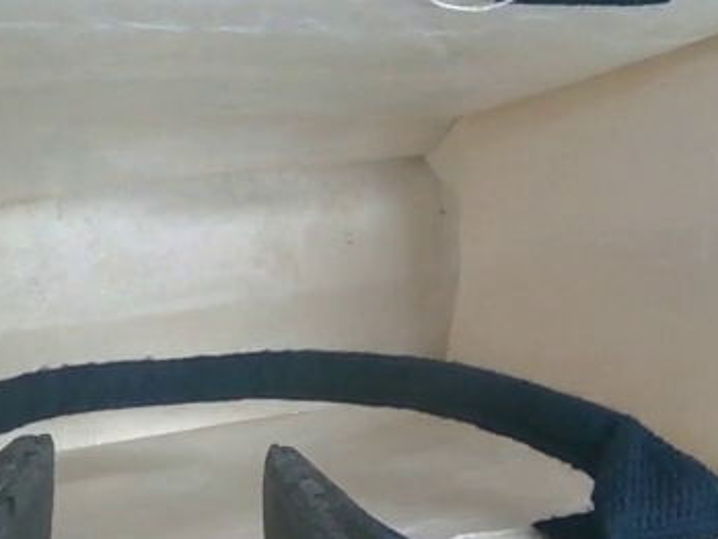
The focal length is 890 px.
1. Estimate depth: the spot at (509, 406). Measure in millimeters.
213 mm
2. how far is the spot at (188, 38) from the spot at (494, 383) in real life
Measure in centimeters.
10.7 cm
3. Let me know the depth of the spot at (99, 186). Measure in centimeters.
37.5 cm
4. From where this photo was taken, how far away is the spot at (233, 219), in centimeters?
40.2 cm
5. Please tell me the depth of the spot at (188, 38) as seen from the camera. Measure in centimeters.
19.9 cm
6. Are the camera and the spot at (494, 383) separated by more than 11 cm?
yep
